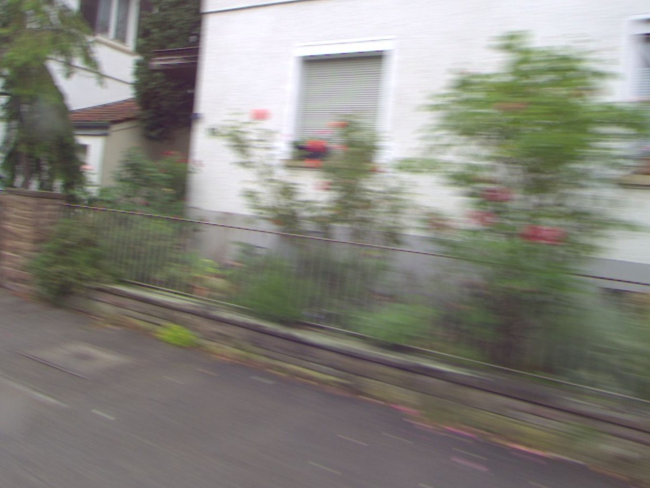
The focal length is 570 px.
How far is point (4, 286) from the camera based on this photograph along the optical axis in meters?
6.84

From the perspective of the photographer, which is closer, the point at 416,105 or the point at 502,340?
the point at 502,340

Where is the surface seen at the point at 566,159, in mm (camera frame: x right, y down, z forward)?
(1406, -477, 3297)

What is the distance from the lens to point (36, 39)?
8.94 metres

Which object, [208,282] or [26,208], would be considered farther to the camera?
[26,208]

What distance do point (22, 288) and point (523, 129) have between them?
5.81m

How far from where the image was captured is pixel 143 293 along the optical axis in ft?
19.1

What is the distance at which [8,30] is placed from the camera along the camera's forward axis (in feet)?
25.4

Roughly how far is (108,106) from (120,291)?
1091 cm

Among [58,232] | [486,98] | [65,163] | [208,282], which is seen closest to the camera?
[486,98]

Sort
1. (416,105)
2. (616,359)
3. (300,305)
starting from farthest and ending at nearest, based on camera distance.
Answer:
(416,105) → (300,305) → (616,359)

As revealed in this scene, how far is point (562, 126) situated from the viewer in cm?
364

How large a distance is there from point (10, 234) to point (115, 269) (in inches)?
64.7

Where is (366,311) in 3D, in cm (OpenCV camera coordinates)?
(37, 58, 507)

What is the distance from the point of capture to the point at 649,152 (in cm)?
337

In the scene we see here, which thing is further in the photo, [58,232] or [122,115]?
[122,115]

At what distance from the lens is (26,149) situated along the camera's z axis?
27.6ft

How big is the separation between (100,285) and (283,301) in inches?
89.9

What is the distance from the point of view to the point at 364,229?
5.81 meters

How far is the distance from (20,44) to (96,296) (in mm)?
3605

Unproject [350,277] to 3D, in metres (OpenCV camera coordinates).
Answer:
(0.24, 0.30, 5.33)

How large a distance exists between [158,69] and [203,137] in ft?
6.53

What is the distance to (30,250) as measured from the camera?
6.57m
